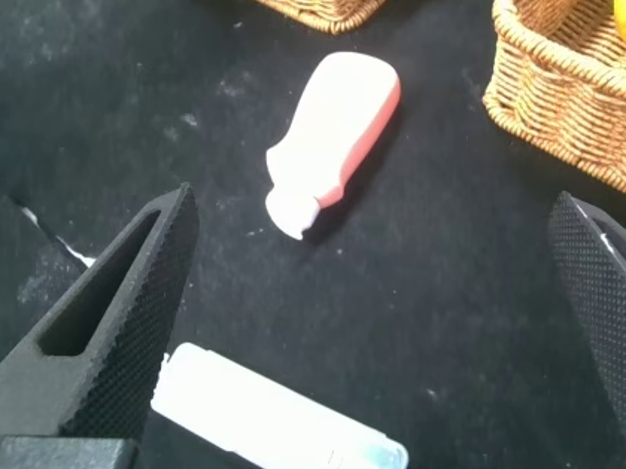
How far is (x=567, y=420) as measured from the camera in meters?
0.205

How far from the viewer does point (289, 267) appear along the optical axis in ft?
0.888

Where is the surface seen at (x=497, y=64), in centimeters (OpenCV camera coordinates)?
(9.9, -9.1, 25.4)

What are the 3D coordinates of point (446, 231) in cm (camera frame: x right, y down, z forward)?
(7.2, -0.2, 25.6)

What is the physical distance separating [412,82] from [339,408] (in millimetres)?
200

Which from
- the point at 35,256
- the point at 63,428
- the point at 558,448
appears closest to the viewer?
the point at 63,428

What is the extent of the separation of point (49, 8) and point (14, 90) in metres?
0.094

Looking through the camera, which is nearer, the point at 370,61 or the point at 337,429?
the point at 337,429

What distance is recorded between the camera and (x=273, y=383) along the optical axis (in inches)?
9.56

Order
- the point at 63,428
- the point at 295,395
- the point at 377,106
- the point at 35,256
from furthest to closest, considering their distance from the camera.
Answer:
the point at 35,256
the point at 377,106
the point at 295,395
the point at 63,428

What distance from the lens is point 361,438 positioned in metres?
0.219

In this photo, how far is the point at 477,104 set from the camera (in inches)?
11.22

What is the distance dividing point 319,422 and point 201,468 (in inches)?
2.46

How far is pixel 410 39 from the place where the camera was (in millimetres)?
320

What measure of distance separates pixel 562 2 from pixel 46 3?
42.3 centimetres

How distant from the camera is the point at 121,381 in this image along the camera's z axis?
87 millimetres

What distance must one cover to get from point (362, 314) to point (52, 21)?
380 mm

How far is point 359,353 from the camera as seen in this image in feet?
0.789

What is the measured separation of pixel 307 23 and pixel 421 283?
0.690ft

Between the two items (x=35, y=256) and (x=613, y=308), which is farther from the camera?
(x=35, y=256)

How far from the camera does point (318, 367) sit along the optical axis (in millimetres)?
243

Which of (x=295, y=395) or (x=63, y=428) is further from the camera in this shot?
(x=295, y=395)

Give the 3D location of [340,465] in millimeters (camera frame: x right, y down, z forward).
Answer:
(12, 102, 215)
